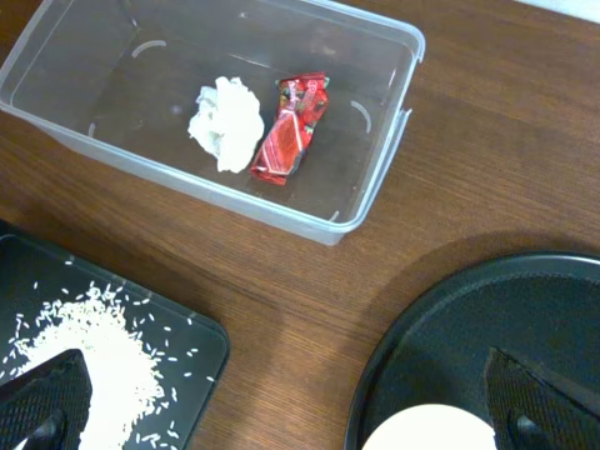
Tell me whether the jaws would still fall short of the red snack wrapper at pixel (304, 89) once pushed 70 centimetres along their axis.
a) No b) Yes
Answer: a
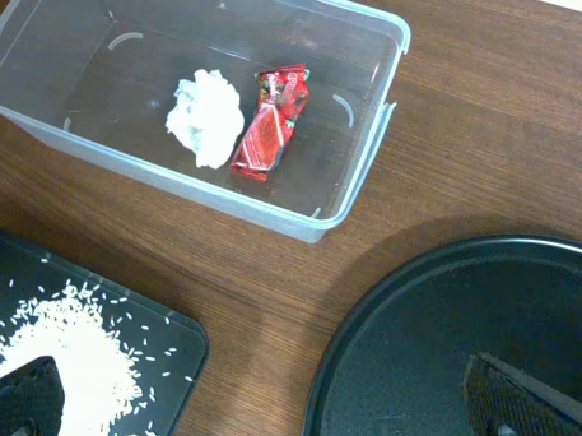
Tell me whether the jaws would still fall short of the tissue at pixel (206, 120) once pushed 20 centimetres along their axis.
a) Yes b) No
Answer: a
